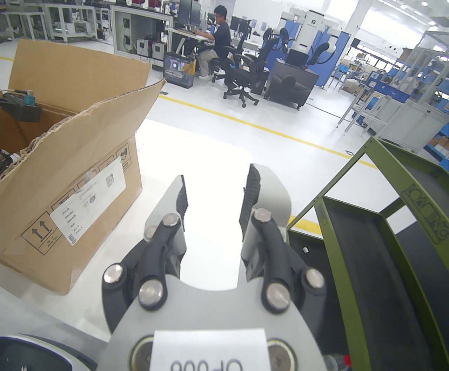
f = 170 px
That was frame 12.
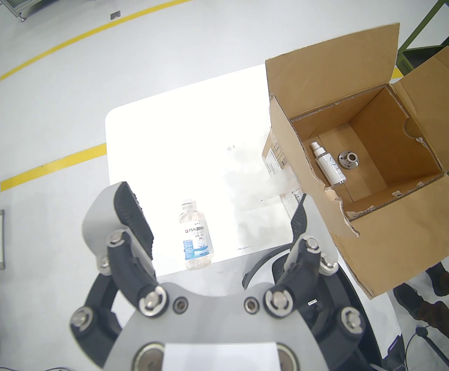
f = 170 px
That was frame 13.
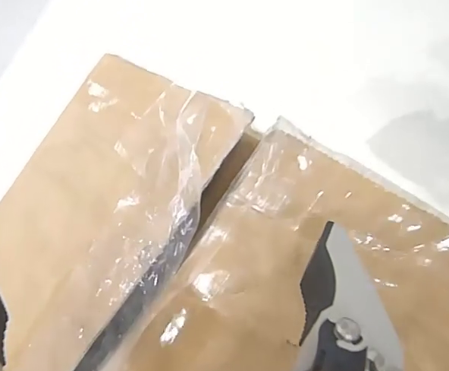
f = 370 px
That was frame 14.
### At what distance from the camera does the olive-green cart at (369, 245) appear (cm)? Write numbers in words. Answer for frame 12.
seventy-three centimetres

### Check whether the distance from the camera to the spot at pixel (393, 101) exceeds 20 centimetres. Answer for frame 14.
yep

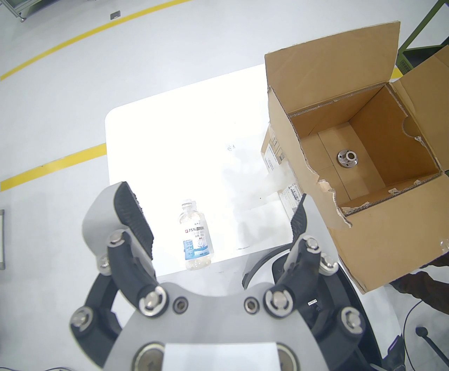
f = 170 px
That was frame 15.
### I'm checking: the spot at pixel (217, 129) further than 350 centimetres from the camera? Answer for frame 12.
nope

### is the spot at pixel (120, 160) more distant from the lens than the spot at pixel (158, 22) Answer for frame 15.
nope

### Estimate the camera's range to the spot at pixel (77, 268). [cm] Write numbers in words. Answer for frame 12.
twenty-nine centimetres

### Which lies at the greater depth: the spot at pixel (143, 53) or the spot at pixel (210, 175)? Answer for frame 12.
the spot at pixel (143, 53)

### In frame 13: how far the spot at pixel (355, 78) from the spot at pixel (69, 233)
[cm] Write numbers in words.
one hundred sixty-one centimetres

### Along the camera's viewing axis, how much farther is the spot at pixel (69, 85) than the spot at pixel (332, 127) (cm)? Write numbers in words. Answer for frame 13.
eighty-two centimetres

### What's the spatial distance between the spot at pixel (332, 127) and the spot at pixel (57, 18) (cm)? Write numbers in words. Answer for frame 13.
two hundred seventy-seven centimetres

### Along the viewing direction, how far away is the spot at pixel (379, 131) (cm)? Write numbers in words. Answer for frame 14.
thirty-four centimetres

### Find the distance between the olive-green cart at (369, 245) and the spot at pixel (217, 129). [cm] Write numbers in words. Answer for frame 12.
two hundred four centimetres

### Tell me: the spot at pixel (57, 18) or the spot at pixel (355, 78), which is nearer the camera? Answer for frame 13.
the spot at pixel (355, 78)

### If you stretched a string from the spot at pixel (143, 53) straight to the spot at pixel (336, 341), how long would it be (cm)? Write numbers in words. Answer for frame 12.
four hundred fifty-nine centimetres

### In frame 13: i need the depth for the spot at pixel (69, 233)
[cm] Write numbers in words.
one hundred ten centimetres

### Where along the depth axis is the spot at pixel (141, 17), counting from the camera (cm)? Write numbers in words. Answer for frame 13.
one hundred thirty-eight centimetres

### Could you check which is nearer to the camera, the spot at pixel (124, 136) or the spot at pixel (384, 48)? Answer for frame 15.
the spot at pixel (384, 48)

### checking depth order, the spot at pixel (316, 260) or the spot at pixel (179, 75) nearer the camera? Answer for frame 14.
the spot at pixel (316, 260)

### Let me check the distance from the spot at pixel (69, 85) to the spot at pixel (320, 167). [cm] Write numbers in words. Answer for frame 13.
one hundred ninety-two centimetres

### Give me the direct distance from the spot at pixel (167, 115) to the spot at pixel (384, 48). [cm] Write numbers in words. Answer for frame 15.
fifty-seven centimetres

